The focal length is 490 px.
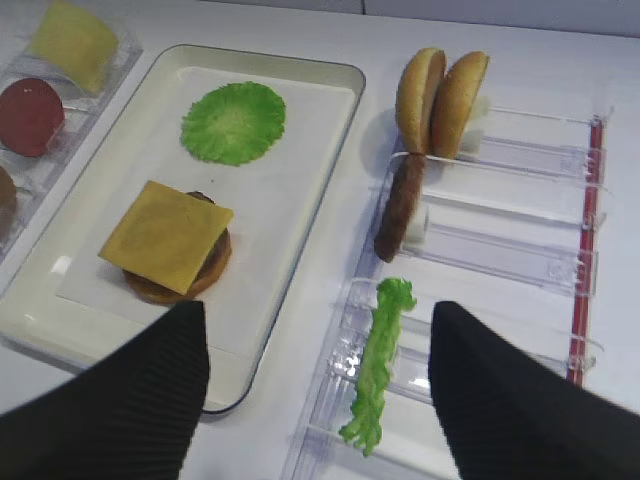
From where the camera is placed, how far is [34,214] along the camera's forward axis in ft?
1.687

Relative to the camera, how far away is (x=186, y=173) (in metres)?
0.506

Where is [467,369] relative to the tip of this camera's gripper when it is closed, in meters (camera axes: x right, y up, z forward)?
(0.028, -0.003, -0.028)

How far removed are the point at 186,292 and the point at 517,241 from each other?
0.280 m

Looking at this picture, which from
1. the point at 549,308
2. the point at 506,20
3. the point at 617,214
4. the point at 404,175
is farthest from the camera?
the point at 506,20

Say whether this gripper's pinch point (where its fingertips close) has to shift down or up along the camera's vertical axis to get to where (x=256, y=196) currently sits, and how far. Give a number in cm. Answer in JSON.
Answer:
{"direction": "up", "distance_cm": 5.3}

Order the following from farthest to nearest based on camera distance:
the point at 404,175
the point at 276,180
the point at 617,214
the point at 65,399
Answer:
the point at 276,180
the point at 617,214
the point at 404,175
the point at 65,399

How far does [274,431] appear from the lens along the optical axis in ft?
1.225

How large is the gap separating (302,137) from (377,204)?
115mm

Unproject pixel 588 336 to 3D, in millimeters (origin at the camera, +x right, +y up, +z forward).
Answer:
(201, -84, 372)

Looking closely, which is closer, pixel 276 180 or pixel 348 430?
pixel 348 430

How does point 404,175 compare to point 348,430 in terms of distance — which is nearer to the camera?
point 348,430

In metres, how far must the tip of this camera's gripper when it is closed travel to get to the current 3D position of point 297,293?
0.306

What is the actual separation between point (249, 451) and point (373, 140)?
1.002 ft

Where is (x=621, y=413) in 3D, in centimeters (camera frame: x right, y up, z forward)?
(4.3, -2.7, 7.0)

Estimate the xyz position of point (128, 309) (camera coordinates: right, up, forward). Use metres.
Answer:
(-0.175, -0.076, 0.441)

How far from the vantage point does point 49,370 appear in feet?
1.388

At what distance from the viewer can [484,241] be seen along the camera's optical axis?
1.384 ft

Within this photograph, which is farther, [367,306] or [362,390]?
[367,306]

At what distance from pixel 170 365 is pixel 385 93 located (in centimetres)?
47.3

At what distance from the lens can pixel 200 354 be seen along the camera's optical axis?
0.113 metres

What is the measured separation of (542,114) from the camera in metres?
0.479

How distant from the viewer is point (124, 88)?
59.2cm

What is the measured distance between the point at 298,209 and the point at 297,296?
0.287 ft

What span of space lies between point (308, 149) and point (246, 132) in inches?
2.90

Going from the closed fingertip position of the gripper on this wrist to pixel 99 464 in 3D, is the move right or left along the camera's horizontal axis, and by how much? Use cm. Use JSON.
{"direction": "left", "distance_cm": 2.9}

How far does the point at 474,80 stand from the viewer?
15.22 inches
